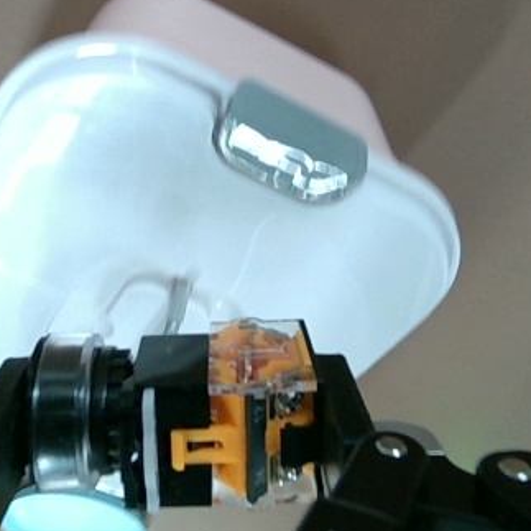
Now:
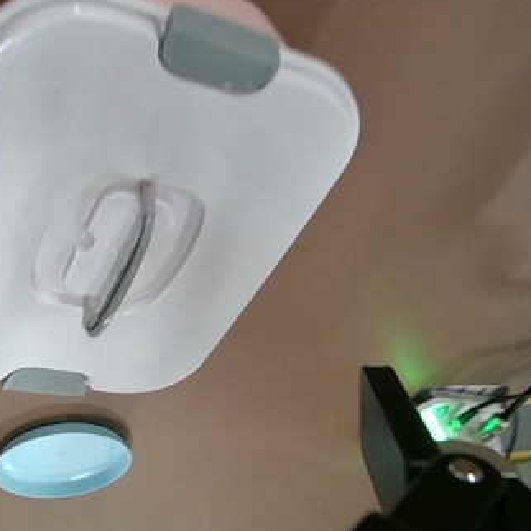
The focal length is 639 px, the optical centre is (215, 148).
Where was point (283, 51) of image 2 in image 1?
[372, 158]
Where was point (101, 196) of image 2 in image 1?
[127, 283]
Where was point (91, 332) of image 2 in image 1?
hidden
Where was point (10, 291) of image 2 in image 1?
hidden
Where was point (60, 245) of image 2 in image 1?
[74, 326]
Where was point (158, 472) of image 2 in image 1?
out of view
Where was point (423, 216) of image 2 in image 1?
[526, 357]
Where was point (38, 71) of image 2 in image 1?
[67, 132]
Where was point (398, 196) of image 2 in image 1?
[499, 329]
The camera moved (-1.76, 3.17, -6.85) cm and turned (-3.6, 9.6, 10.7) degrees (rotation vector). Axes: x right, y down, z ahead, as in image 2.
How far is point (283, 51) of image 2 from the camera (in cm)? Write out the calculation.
Same point in image 1: (372, 158)
Lens distortion: small
Without the rotation = (372, 158) rotated by (3.6, -9.6, -10.7) degrees = (258, 99)
Parallax in y = 99 - 51 = 48 px
Pixels from centre = 99 - 148 = -49 px
Depth = (focal length × move down - pixels from centre × move ahead) / parallax = (639 × 3.17 - (-49) × (-6.85)) / 48 = (2025.63 - 335.65) / 48 = 1689.98 / 48 = 35.2 cm
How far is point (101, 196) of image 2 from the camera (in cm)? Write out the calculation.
Same point in image 1: (127, 283)
Lens distortion: small
Without the rotation = (127, 283) rotated by (3.6, -9.6, -10.7) degrees = (41, 270)
Parallax in y = 270 - 196 = 74 px
Pixels from centre = 270 - 148 = 122 px
Depth = (focal length × move down - pixels from centre × move ahead) / parallax = (639 × 3.17 - 122 × (-6.85)) / 74 = (2025.63 - (-835.7)) / 74 = 2861.33 / 74 = 38.7 cm
